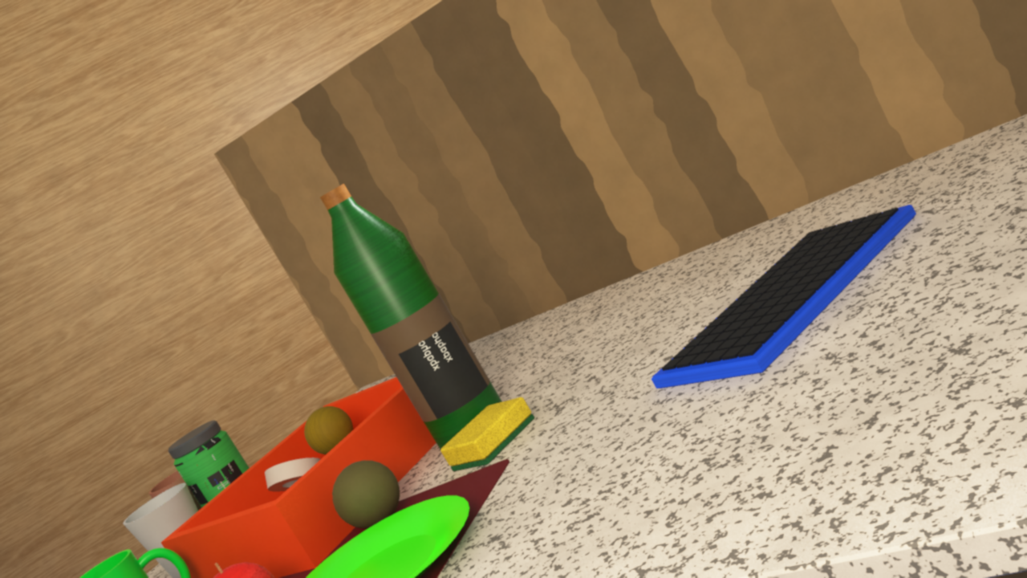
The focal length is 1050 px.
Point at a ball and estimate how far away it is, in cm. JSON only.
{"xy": [326, 429], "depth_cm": 119.9}
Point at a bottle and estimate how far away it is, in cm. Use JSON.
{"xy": [407, 319], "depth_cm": 112.0}
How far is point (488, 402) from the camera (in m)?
1.154
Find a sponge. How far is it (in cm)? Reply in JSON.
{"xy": [487, 434], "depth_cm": 105.1}
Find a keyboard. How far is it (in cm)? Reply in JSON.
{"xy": [783, 301], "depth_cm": 96.8}
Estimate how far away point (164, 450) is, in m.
3.284
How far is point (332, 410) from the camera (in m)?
1.215
